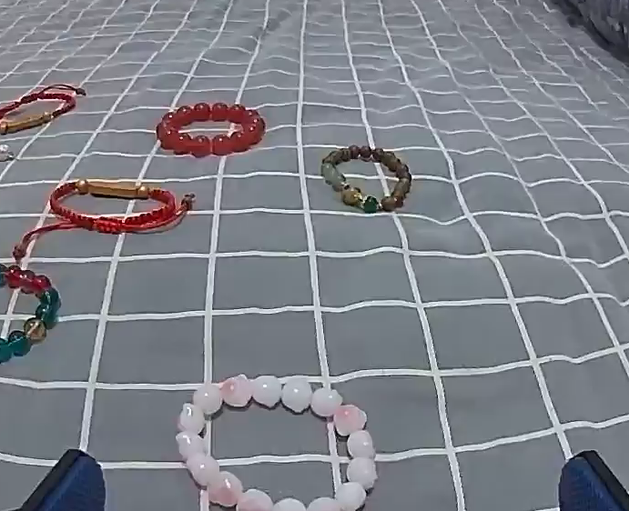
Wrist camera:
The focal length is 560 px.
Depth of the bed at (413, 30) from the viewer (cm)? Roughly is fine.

63 cm.

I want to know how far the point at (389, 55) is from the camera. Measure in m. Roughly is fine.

0.56 m.

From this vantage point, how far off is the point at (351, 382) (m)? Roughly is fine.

0.23 m.

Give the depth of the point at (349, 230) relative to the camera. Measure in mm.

302 mm.

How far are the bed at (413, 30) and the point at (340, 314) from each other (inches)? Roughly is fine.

19 in.

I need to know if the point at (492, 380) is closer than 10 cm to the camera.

Nope.

